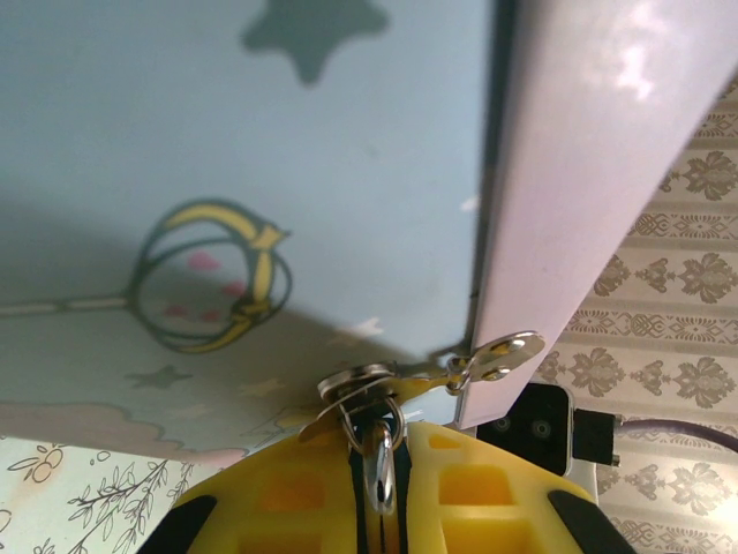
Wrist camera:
In terms of distance to the camera, which is greater: the surface at [630, 436] or the surface at [151, 374]?
=> The surface at [630, 436].
Estimate the camera's range to the surface at [473, 253]. No need to be exact.
=> Approximately 5 centimeters.
Which is at a greater distance from the camera, the surface at [685, 391] or the surface at [243, 276]?
=> The surface at [685, 391].
please estimate depth for the surface at [333, 391]
No need to be exact.
=> Approximately 7 centimeters.
What's the z-distance of the surface at [522, 322] from the camera? No need to be exact.
=> Approximately 6 centimeters.
Not the pixel distance, the real one: how far is the surface at [630, 436] from the surface at [522, 322]? No need to be exact.
=> Approximately 68 centimeters.
